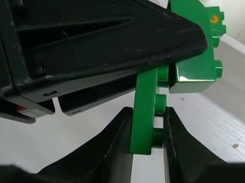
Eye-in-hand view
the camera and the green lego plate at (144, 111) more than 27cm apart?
No.
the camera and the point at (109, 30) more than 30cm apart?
No.
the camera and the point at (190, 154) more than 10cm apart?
No.
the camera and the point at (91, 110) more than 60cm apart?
No.
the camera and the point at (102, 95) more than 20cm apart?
No.
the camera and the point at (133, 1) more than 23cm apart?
No.
